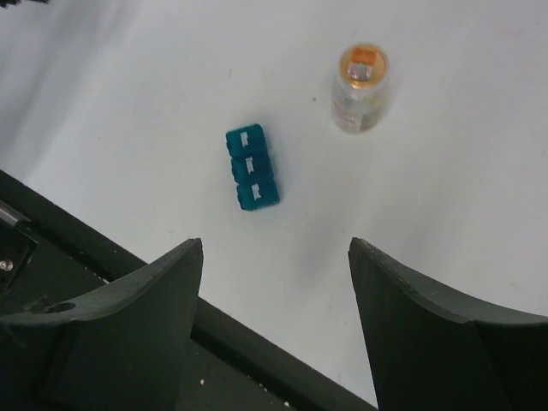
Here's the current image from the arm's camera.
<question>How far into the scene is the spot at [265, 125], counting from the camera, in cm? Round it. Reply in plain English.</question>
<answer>Measured from the camera, the spot at [265, 125] is 37 centimetres away.</answer>
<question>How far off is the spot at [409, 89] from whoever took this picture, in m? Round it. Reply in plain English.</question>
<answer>Relative to the camera, the spot at [409, 89] sits at a depth of 0.35 metres.</answer>
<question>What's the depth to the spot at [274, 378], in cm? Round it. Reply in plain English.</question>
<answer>The camera is separated from the spot at [274, 378] by 34 centimetres.</answer>
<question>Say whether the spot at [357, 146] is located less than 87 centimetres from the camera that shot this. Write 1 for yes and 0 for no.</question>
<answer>1</answer>
